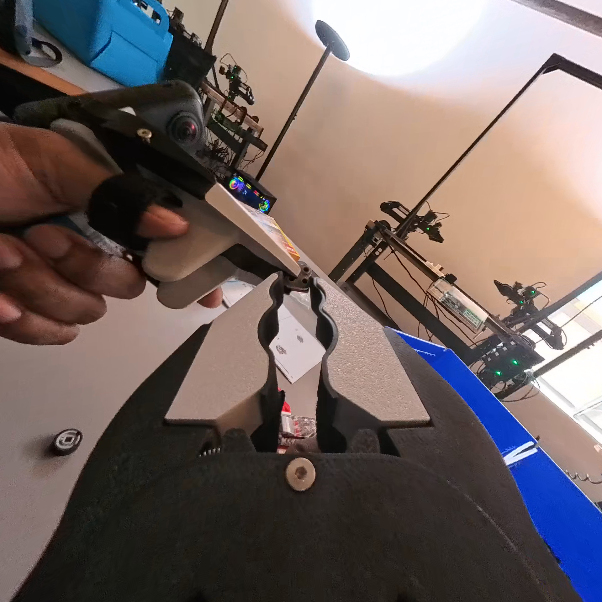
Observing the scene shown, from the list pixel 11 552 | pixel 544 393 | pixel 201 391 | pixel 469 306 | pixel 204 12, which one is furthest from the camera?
pixel 204 12

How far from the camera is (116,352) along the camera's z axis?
228 mm

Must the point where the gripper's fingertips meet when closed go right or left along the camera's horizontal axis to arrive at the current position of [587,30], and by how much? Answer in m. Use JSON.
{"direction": "right", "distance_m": 1.957}

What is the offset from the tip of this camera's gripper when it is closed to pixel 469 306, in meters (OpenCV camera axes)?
(0.915, 0.043, 1.217)

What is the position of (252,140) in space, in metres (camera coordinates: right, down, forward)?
(-0.516, -1.698, 2.674)

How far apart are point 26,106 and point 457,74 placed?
314.4 centimetres

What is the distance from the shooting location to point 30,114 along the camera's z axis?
0.141 metres

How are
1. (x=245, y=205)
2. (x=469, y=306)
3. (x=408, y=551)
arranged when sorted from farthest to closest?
(x=469, y=306), (x=245, y=205), (x=408, y=551)

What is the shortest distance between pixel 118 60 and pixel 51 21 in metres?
0.246

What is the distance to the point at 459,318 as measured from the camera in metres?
1.315

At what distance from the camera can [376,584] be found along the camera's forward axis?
0.038m

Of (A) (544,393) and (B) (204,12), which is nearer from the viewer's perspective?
(A) (544,393)

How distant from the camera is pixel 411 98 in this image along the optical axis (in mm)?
2378

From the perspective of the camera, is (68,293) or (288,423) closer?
(68,293)

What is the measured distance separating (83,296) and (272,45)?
162.44 inches

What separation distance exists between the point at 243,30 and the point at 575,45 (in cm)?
332.2

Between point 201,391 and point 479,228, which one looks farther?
point 479,228

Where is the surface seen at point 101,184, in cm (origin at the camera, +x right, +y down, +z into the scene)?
(-8.9, -5.2, 11.2)

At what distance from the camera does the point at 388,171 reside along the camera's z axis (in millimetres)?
2572

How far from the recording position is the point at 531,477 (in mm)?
417

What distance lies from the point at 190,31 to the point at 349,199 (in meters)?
3.319

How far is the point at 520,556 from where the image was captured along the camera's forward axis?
0.044 m

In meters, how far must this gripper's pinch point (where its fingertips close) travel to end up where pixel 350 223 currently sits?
2.855

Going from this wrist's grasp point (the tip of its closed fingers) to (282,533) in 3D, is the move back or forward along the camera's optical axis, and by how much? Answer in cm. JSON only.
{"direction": "back", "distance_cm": 11.0}

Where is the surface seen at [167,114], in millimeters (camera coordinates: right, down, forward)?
(-97, -136, 184)

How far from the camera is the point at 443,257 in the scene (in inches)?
93.77

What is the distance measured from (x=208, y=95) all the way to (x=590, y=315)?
3.659 metres
